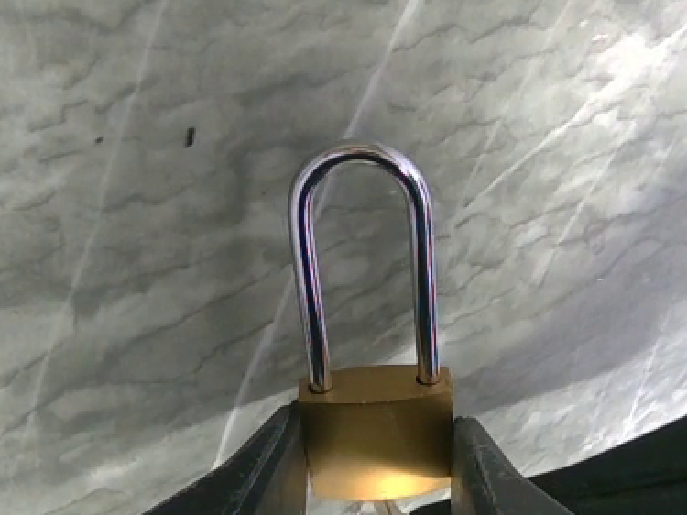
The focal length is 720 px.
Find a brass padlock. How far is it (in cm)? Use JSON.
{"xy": [376, 424], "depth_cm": 13.8}
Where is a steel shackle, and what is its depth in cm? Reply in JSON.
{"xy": [348, 153], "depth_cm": 11.7}
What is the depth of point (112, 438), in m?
0.14
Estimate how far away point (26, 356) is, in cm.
12.0
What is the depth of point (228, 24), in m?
0.11
